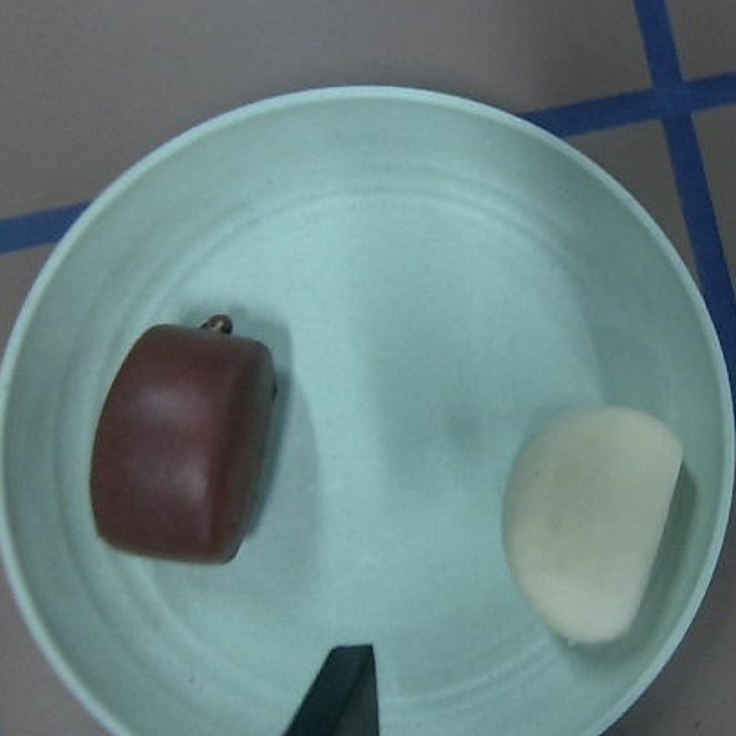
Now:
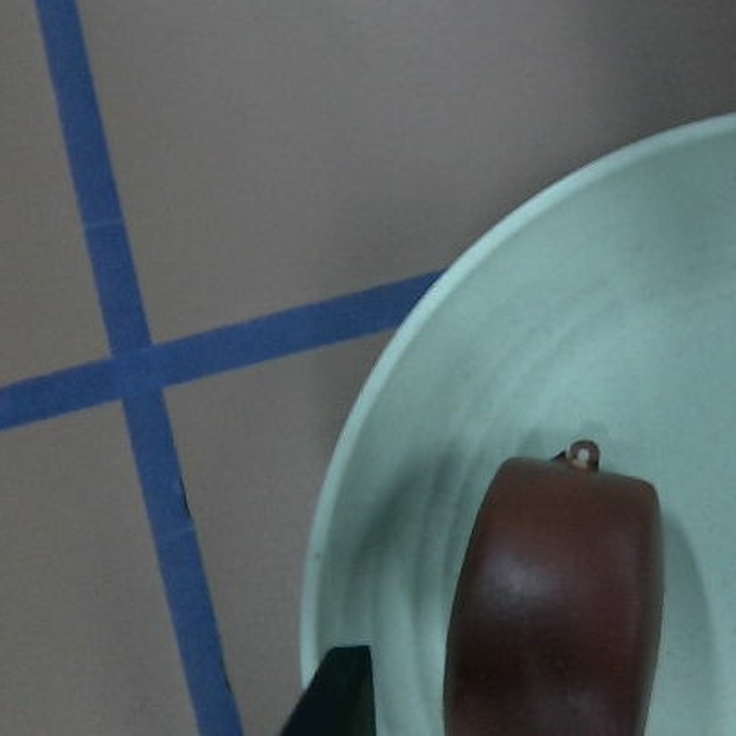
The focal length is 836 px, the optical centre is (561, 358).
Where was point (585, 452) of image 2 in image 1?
[220, 323]
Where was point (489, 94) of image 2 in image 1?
[171, 64]
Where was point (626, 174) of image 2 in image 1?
[246, 124]
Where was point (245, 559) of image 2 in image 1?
out of view
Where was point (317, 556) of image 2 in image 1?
[6, 384]
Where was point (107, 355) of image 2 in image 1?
out of view
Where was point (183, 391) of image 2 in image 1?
out of view
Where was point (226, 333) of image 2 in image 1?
out of view
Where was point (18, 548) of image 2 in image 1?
out of view
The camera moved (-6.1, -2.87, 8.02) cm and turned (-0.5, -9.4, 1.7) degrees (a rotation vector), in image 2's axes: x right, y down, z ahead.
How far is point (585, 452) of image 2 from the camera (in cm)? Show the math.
Same point in image 1: (220, 323)
Lens distortion: small
Without the rotation = (220, 323) rotated by (0.5, 9.4, -1.7) degrees = (370, 325)
Parallax in x = 370 - 585 = -215 px
Pixels from centre = 370 - 561 = -191 px
Depth = (focal length · move right - pixels from centre · move ahead) / parallax = (836 · (-6.1) - (-191) · 8.02) / (-215) = (-5099.6 - (-1531.82)) / (-215) = -3567.78 / (-215) = 16.6 cm
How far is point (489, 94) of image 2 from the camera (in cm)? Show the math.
Same point in image 1: (171, 64)
Lens distortion: small
Without the rotation = (171, 64) rotated by (0.5, 9.4, -1.7) degrees = (319, 83)
Parallax in x = 319 - 489 = -170 px
Pixels from centre = 319 - 561 = -242 px
Depth = (focal length · move right - pixels from centre · move ahead) / parallax = (836 · (-6.1) - (-242) · 8.02) / (-170) = (-5099.6 - (-1940.84)) / (-170) = -3158.76 / (-170) = 18.6 cm
